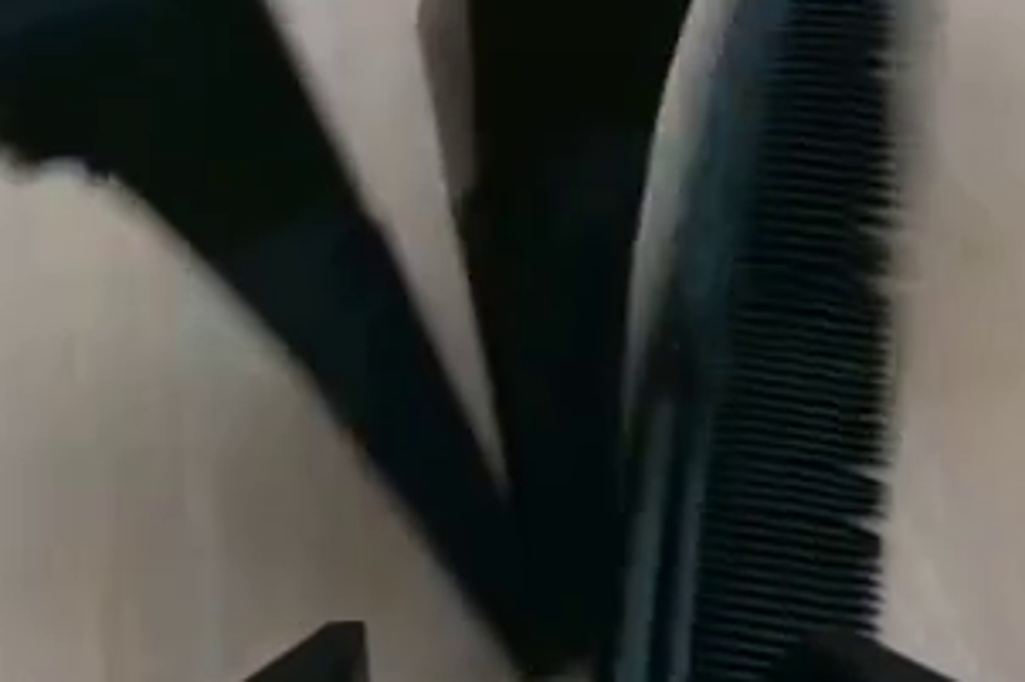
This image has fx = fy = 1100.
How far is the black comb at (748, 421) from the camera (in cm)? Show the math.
True size ≈ 2.6 cm
Edge pixels: (639, 409), (885, 437)
Apparent size = √((885 - 639)² + (437 - 409)²) = 248 px
Distance from the camera = focal length × true size / apparent size = 1100 × 2.6 / 248 = 11.5 cm
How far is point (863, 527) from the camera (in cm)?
11.1
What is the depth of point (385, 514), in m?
0.121
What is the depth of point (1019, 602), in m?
0.106
